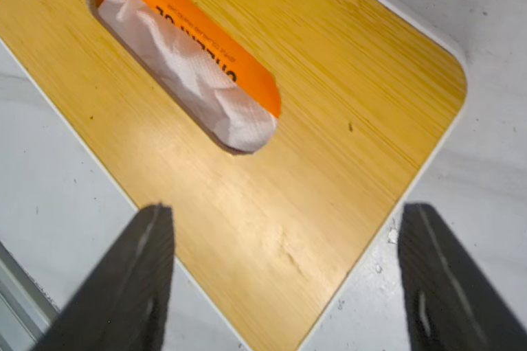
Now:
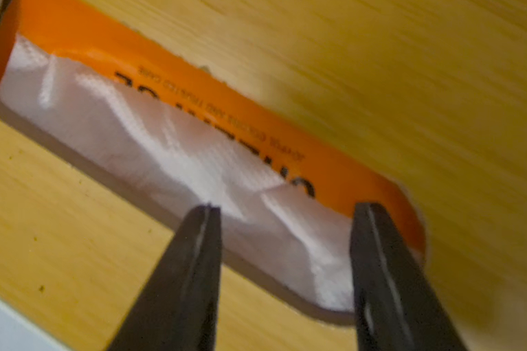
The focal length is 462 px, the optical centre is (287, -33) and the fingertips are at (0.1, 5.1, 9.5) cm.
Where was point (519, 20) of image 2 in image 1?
[337, 0]
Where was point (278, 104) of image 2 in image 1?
[226, 25]
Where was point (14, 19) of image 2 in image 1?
out of view
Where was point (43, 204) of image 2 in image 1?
[102, 70]
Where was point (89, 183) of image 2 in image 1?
[131, 59]
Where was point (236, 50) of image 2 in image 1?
out of view
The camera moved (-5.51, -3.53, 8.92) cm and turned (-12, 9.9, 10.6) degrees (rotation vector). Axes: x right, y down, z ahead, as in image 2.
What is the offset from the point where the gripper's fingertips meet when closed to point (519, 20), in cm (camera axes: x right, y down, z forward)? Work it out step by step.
In image 1: (337, 0)
Lens distortion: small
With the camera's turn undone = (337, 0) rotated by (12, -9.9, -10.6) degrees = (253, -99)
Shift in x = 253 - 519 = -266 px
Pixels from centre = 253 - 287 = -34 px
Depth = (focal length * move right - pixels from centre * move ahead) / shift = (462 * (-5.51) - (-34) * 8.92) / (-266) = (-2545.62 - (-303.28)) / (-266) = -2242.34 / (-266) = 8.4 cm
Right of the camera = (x - centre x) * depth / focal length = (519 - 287) * 8.4 / 462 = 4.2 cm
Down from the camera = (y - centre y) * depth / focal length = (20 - (-33)) * 8.4 / 462 = 1.0 cm
From the fingertips = (right, down, depth) - fingertips = (4.2, 1.0, 8.4) - (0.1, 5.1, 9.5) = (4.1, -4.1, -1.1) cm
Would closing now pinch that exact spot? no
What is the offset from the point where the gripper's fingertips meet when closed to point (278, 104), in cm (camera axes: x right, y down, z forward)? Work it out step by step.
In image 1: (226, 25)
Lens distortion: small
With the camera's turn undone = (226, 25) rotated by (12, -9.9, -10.6) degrees = (146, -53)
Shift in y = -53 - 104 = -157 px
Pixels from centre = -53 - (-33) = -20 px
Depth = (focal length * move down - pixels from centre * move ahead) / shift = (462 * (-3.53) - (-20) * 8.92) / (-157) = (-1630.86 - (-178.4)) / (-157) = -1452.46 / (-157) = 9.3 cm
Right of the camera = (x - centre x) * depth / focal length = (278 - 287) * 9.3 / 462 = -0.2 cm
Down from the camera = (y - centre y) * depth / focal length = (104 - (-33)) * 9.3 / 462 = 2.8 cm
From the fingertips = (right, down, depth) - fingertips = (-0.2, 2.8, 9.3) - (0.1, 5.1, 9.5) = (-0.3, -2.3, -0.2) cm
Would closing now pinch that exact spot? no
